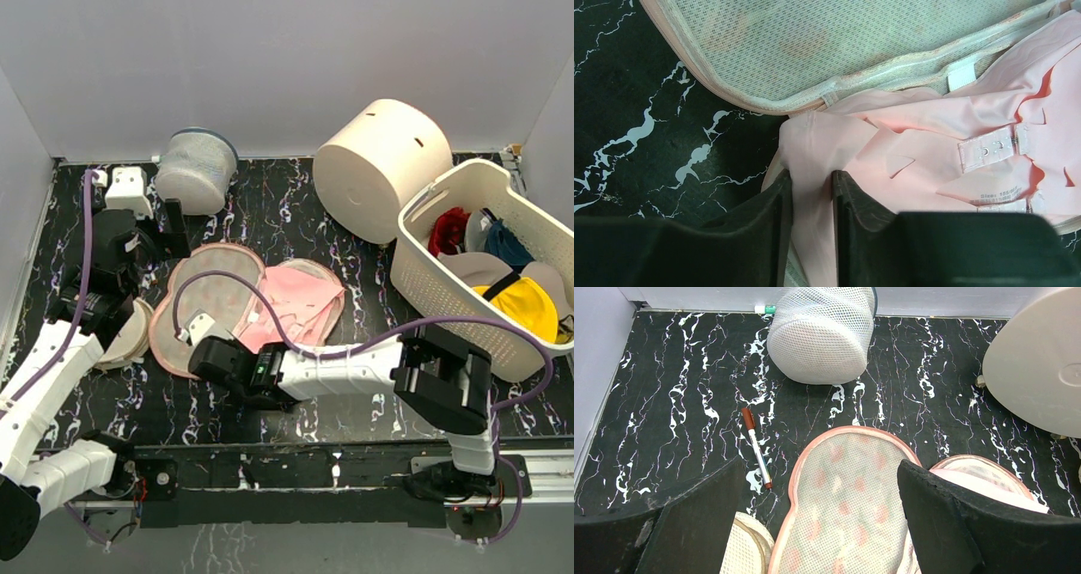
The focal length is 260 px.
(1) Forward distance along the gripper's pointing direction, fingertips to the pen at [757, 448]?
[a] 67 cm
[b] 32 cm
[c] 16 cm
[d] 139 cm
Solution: c
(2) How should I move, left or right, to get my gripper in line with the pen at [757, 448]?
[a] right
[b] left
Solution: b
